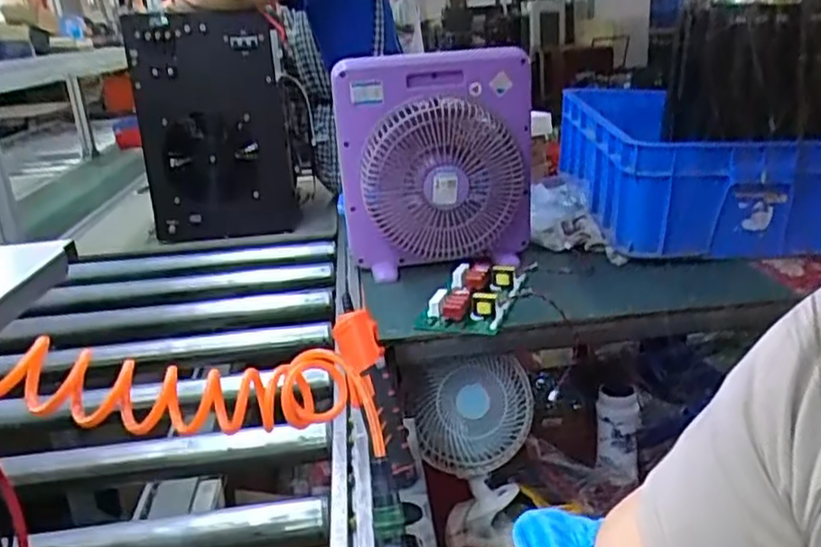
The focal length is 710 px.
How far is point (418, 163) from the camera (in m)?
1.08
